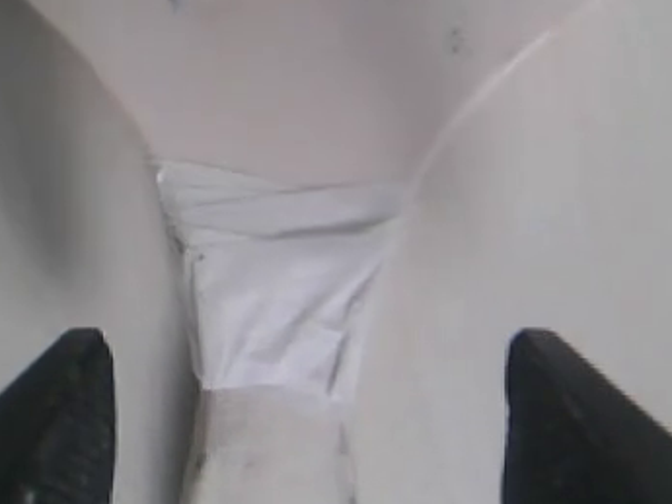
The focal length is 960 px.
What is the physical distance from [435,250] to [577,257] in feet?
0.072

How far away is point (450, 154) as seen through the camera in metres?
0.140

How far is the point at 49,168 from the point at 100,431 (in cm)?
4.1

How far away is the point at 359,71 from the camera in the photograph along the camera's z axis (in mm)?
125

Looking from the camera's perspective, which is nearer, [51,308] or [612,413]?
[612,413]

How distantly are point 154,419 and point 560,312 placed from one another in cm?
6.2

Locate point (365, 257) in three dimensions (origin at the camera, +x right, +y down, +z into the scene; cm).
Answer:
(0.4, 0.1, 13.0)

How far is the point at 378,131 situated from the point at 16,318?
58 millimetres

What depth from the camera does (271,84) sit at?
4.89 inches

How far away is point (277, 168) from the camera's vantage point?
0.416ft

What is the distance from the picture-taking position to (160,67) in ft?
0.399

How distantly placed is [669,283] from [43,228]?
0.093 m

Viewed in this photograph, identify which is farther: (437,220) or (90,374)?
(437,220)

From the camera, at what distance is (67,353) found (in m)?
0.108

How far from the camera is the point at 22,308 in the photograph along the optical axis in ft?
0.450

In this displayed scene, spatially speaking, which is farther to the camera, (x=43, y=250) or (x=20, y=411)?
(x=43, y=250)

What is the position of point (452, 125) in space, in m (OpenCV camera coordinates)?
(0.016, -0.017, 0.129)

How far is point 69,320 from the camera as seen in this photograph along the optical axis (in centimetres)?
13.9

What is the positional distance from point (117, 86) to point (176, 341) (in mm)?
40

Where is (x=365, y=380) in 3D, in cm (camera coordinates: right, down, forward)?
(0.4, 1.9, 14.7)

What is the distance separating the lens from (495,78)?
0.422 feet
